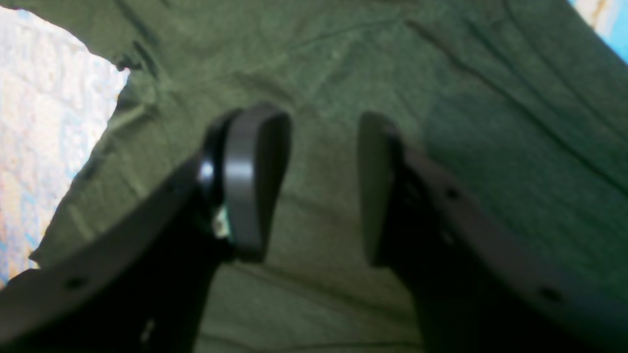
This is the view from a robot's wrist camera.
Along the camera's viewing axis, the fabric located at [348, 49] is 0.198 meters out.
Along the camera's viewing axis, the spot at [246, 237] is 0.089 meters out.
Comparing how far the spot at [583, 161] and the spot at [374, 288] are from the camera, the farther is the spot at [374, 288].
From the viewpoint of this photo, the spot at [37, 29] is 0.459 meters away.
The distance between the camera and the spot at [627, 215] comes out to 0.138 meters.
